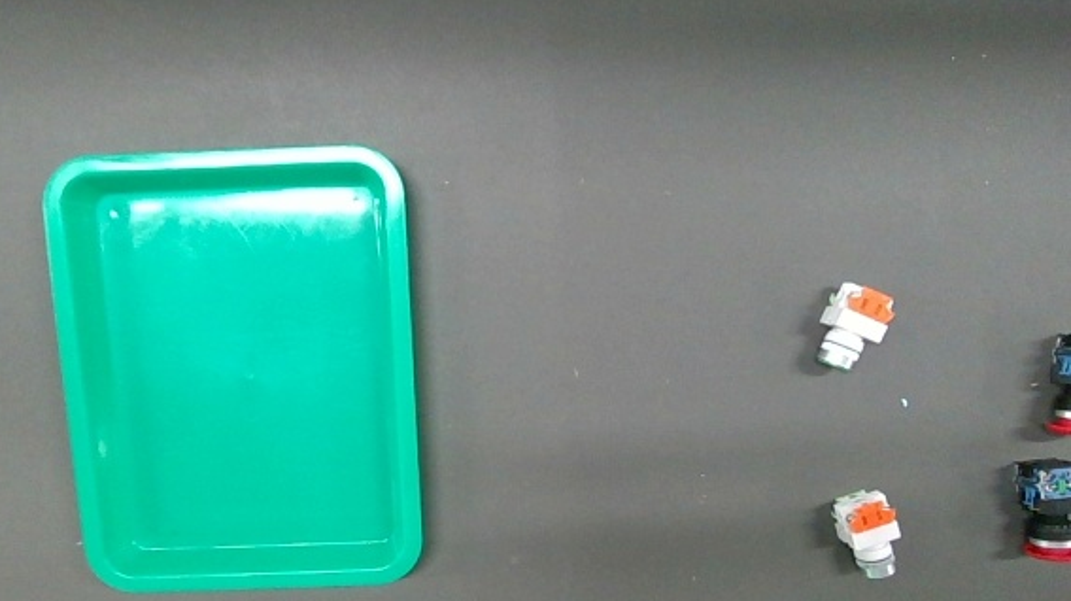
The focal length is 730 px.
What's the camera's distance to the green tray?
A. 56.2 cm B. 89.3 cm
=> A
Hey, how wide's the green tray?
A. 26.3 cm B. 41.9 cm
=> A
